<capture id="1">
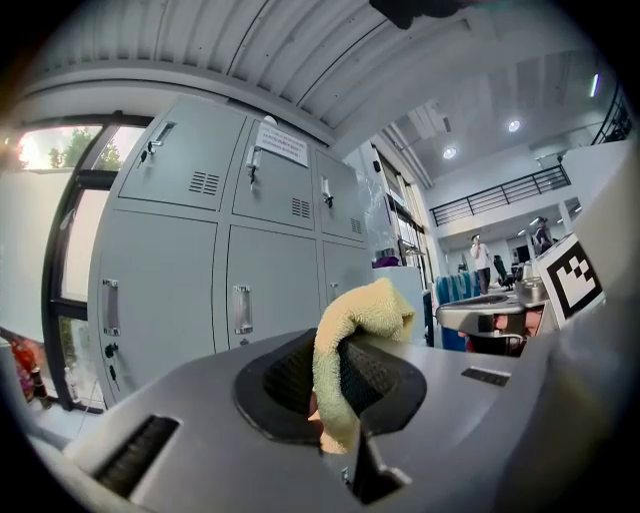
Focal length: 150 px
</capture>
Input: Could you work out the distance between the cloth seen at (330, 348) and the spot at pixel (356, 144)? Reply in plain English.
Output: Looks like 1910 millimetres.
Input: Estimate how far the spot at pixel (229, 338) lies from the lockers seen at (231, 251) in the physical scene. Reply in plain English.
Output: They're about 195 millimetres apart.
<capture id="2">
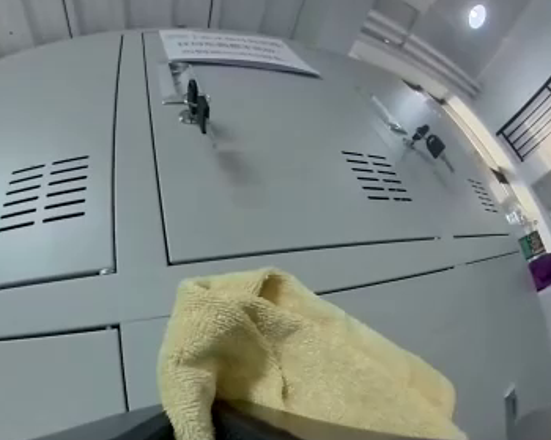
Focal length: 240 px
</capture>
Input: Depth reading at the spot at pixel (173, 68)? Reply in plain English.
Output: The camera is 256 millimetres from the spot at pixel (173, 68).
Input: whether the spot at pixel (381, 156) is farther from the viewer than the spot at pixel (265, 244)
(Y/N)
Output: Y
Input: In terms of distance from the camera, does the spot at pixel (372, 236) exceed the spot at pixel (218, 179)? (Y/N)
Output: Y
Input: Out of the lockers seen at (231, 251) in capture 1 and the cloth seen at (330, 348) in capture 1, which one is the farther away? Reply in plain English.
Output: It's the lockers.
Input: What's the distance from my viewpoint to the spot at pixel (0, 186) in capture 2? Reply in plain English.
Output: Its depth is about 105 millimetres.
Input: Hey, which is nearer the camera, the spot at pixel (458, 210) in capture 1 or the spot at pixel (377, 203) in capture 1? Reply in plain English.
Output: The spot at pixel (377, 203) in capture 1 sits closer.
